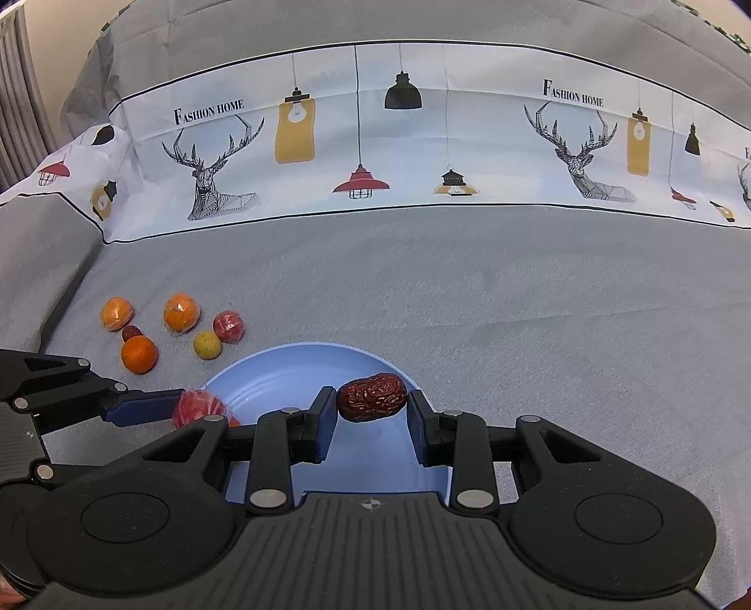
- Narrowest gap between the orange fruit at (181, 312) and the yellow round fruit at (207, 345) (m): 0.030m
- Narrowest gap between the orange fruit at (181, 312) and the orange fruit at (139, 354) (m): 0.026m
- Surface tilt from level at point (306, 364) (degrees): 43 deg
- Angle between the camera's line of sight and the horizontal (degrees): 46 deg
